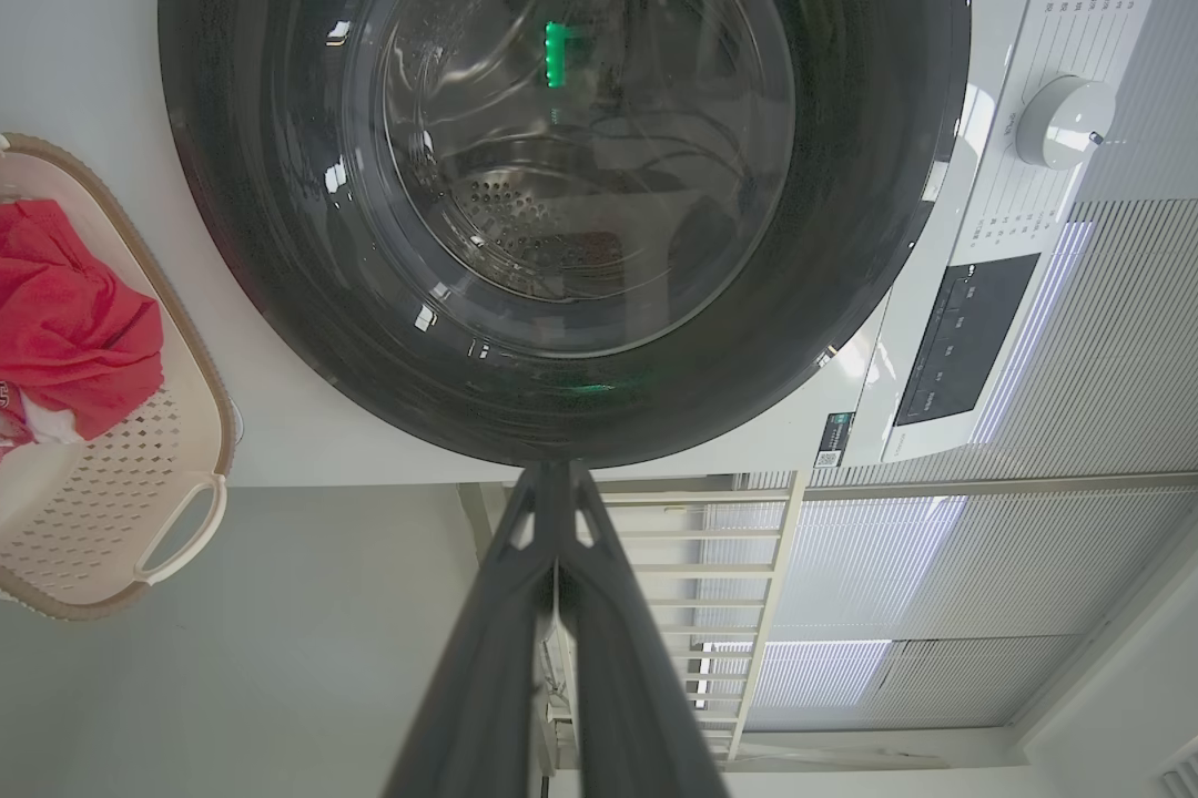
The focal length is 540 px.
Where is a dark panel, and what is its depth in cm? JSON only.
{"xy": [964, 339], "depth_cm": 41.8}
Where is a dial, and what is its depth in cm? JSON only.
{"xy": [1063, 120], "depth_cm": 31.8}
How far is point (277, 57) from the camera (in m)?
0.308
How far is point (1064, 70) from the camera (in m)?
0.308
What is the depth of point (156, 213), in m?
0.392
